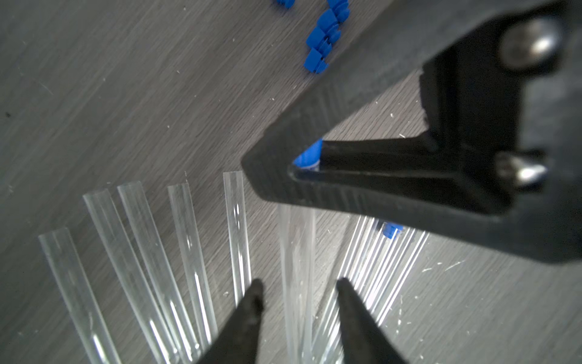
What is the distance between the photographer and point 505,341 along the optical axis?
19.7 cm

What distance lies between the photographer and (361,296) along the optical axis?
186mm

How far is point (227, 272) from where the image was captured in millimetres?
178

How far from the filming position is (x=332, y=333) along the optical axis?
184 millimetres

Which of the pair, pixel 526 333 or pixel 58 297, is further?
pixel 526 333

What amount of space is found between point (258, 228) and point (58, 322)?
0.18 m

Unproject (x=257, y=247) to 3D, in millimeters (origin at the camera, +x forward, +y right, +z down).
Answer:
(179, -31, 57)

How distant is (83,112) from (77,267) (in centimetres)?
12.2

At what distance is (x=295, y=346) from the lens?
182 mm

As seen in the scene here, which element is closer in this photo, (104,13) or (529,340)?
(104,13)

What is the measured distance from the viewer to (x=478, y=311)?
0.20 meters

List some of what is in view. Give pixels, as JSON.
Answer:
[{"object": "bare test tube", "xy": [296, 239]}]

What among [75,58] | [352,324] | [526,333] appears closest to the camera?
[352,324]

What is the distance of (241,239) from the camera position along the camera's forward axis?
0.18 m

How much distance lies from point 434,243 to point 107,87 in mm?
315

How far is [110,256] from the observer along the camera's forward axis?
172mm

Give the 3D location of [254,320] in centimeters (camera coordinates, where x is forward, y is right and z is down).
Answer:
(7.5, -1.4, 4.9)

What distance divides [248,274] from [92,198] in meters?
0.14
